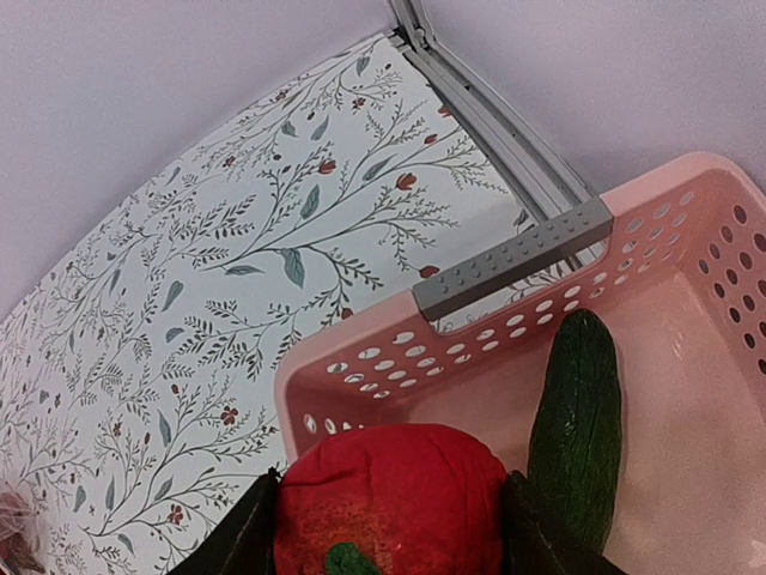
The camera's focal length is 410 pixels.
Taking the dark green cucumber at (575,419) as the fixed target, in which direction, right or left, must the red fake tomato at (395,479) travel within the frame? Return JSON. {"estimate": "right"}
In this wrist-camera image, is the dark green cucumber at (575,419) closer to the camera than the red fake tomato at (395,479) or farther from it? Return JSON. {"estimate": "farther"}
